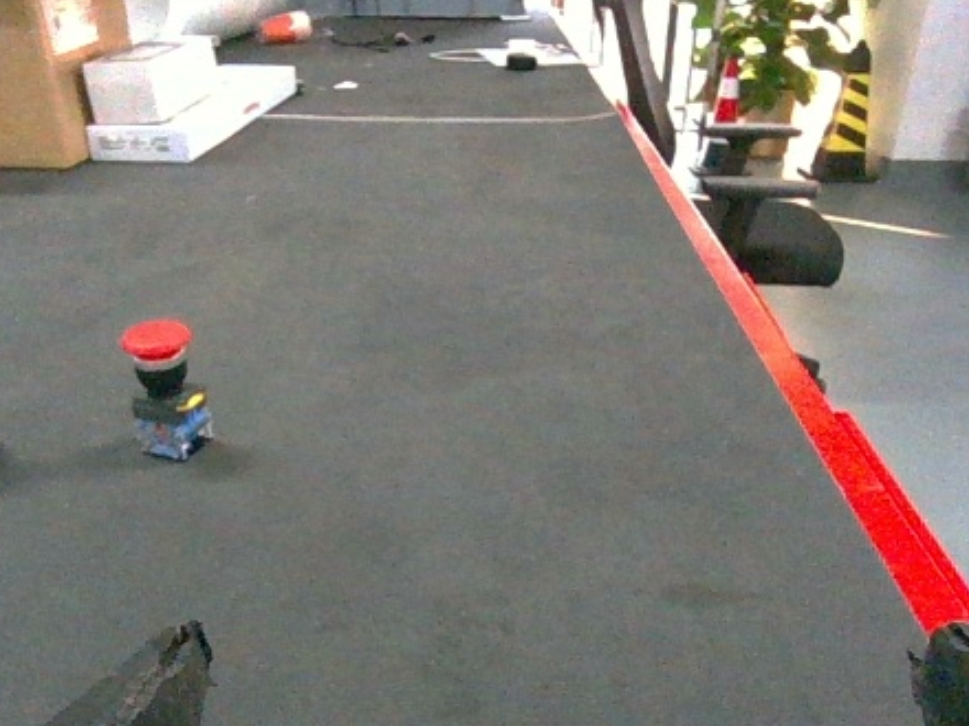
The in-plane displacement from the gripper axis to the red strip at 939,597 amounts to 0.22 m right and 0.22 m down.
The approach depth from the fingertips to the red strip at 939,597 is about 0.27 m.
